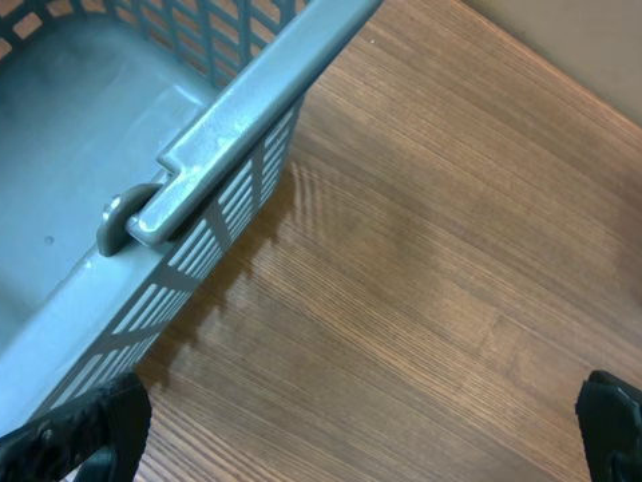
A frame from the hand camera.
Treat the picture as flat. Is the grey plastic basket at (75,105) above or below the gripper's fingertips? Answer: Above
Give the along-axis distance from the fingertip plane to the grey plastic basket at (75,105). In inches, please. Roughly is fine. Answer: Approximately 12 in
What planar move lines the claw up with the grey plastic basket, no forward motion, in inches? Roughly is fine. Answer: Left 9 in, up 1 in
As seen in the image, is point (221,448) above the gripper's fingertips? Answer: No
